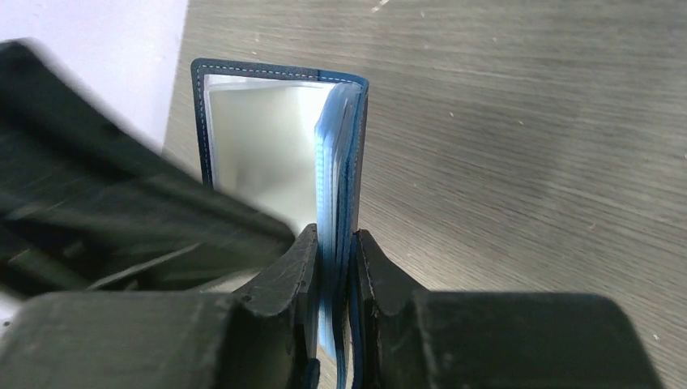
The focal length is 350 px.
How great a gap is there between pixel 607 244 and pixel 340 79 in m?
0.150

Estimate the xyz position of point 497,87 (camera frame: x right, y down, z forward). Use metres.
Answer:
(0.091, -0.065, 0.208)

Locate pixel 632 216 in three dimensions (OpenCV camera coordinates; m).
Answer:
(0.134, 0.010, 0.162)

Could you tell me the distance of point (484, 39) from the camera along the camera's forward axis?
21.4 centimetres

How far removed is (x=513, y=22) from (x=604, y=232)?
0.127 metres

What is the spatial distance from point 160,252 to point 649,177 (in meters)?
0.214

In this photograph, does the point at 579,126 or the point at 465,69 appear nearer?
the point at 579,126

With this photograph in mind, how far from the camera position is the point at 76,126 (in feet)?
0.402

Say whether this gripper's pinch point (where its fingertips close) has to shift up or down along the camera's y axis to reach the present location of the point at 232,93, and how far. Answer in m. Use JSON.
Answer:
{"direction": "up", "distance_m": 0.064}

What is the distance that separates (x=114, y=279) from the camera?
0.451ft

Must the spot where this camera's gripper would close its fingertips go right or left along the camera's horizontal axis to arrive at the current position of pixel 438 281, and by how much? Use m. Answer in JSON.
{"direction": "right", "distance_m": 0.065}

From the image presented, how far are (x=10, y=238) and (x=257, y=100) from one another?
0.335 ft

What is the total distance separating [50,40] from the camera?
0.514 m

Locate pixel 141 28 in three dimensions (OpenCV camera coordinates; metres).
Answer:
(-0.341, -0.278, 0.579)

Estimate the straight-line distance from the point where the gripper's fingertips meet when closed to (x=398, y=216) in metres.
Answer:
0.114

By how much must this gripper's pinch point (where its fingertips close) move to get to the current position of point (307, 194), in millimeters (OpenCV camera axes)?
(-16, -18, 30)

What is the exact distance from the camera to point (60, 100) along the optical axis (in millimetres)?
123

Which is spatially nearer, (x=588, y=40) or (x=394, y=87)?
(x=588, y=40)

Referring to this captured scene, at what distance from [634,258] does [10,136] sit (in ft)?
0.829

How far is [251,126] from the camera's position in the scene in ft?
0.551

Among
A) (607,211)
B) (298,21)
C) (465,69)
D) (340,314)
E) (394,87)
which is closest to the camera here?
(340,314)

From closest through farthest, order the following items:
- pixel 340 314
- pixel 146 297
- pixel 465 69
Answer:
1. pixel 146 297
2. pixel 340 314
3. pixel 465 69

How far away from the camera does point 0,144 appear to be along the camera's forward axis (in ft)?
0.359

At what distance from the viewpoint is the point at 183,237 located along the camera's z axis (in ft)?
0.424

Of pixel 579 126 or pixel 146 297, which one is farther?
pixel 579 126

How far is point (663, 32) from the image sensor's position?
157 mm

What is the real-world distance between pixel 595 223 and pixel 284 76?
166mm
